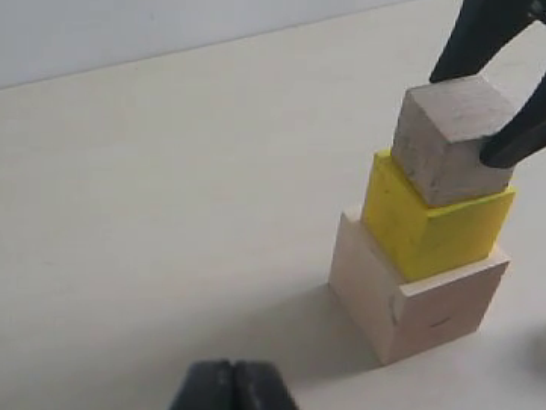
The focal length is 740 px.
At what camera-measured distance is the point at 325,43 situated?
77.9 cm

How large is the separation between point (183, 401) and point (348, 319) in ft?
1.464

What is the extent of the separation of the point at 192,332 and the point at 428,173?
207mm

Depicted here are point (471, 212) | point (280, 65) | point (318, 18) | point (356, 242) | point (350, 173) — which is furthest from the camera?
point (318, 18)

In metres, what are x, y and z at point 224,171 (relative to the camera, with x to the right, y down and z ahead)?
(-0.042, -0.029, 0.636)

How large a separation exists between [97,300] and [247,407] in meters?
0.455

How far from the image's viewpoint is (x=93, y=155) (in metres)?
0.641

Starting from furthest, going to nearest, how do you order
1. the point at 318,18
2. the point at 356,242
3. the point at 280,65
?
the point at 318,18
the point at 280,65
the point at 356,242

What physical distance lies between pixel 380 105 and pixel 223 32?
18.2 centimetres

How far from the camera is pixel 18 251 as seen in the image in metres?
0.561

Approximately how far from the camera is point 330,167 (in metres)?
0.648

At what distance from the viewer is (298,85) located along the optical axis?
2.388 feet

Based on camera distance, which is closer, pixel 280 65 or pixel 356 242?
pixel 356 242

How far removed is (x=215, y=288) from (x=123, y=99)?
0.241 m

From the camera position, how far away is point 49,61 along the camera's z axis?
70.2 cm

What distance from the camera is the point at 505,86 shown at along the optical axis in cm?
74.2

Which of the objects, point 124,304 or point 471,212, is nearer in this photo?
point 471,212

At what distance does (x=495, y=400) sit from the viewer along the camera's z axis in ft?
1.643

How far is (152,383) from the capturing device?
49.0 centimetres

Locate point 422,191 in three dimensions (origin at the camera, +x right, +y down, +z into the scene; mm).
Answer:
(84, -8, 425)

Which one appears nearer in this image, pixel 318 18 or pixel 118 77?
pixel 118 77

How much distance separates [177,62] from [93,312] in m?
0.309

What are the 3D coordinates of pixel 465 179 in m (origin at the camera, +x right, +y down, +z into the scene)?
(0.104, -0.014, 0.413)
